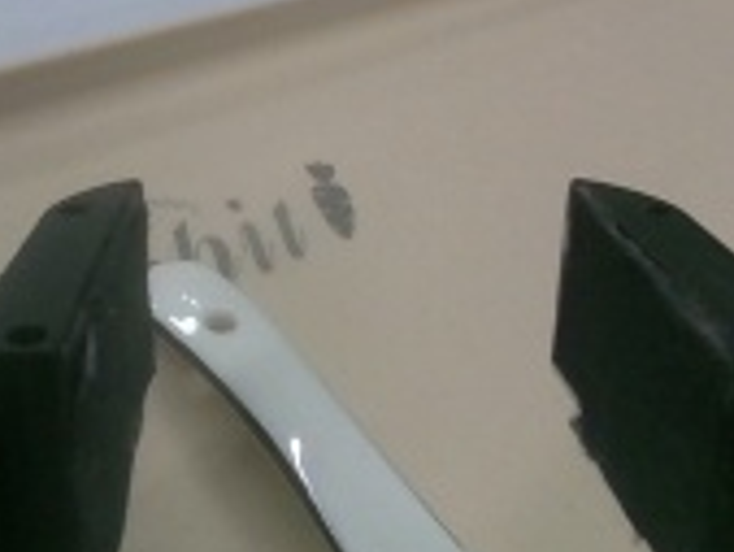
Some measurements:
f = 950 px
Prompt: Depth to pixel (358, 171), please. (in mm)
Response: 202

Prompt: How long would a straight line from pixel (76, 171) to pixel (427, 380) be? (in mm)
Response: 76

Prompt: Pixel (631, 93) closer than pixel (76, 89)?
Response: No.

